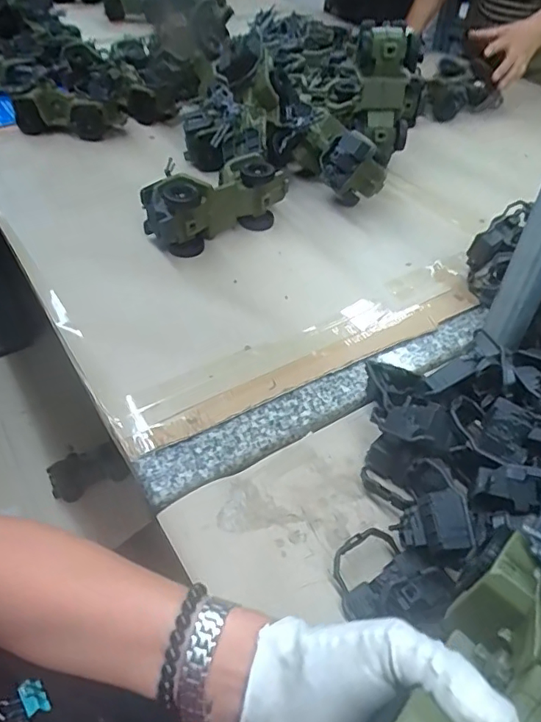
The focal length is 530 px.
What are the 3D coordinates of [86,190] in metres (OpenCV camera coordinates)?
(-0.258, -0.239, 0.742)

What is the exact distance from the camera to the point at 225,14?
1.052 m

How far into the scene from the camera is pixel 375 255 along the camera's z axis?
0.686 m

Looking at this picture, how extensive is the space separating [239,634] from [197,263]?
46.1 cm

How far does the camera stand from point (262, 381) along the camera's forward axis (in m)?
0.516

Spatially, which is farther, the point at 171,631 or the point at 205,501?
the point at 205,501

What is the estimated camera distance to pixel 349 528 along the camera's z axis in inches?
16.60

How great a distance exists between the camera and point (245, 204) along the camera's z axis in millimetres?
694

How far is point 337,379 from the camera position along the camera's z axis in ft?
1.749

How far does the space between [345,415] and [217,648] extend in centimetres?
27.1

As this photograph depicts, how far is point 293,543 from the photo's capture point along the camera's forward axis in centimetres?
41.3

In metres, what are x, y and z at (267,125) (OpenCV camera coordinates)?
(-0.004, -0.348, 0.782)

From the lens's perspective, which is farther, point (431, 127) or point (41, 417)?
point (41, 417)

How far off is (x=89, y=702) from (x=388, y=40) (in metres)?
0.871

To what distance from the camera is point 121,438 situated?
468 mm

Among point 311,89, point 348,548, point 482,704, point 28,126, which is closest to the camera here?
point 482,704

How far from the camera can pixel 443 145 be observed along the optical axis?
1092 millimetres

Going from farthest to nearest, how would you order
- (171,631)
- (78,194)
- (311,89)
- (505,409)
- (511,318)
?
(311,89) → (78,194) → (511,318) → (505,409) → (171,631)

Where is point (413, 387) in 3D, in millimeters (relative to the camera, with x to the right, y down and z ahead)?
(133, 24, 493)

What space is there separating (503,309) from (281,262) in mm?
272

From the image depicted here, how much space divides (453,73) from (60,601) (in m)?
1.137

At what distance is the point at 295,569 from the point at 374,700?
6.31 inches

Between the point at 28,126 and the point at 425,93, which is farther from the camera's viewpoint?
the point at 425,93
